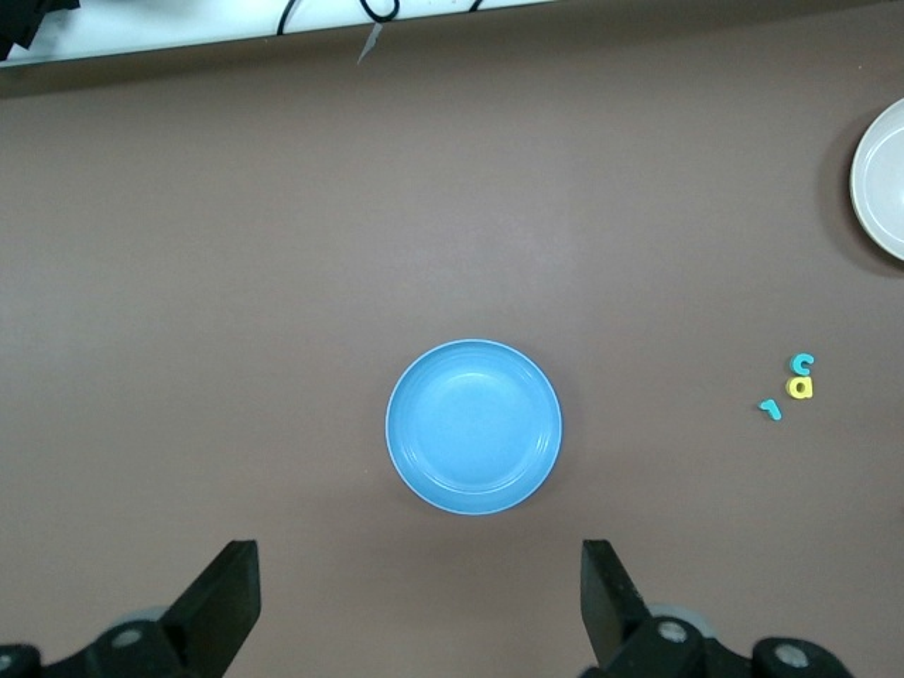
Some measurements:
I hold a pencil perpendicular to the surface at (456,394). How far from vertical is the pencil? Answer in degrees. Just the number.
1
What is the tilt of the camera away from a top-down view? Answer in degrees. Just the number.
3
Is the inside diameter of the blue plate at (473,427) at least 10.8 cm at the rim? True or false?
true
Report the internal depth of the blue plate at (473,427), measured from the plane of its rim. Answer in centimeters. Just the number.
1.5
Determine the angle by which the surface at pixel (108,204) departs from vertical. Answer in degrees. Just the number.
90
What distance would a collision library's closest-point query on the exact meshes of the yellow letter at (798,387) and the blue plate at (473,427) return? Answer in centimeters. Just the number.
26.0
